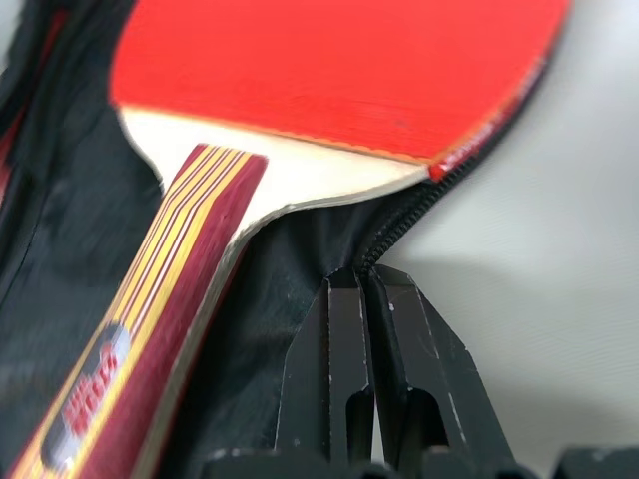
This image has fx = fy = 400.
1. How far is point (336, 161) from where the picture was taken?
96 millimeters
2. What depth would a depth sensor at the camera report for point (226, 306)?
106 millimeters
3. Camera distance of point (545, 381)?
84 millimeters
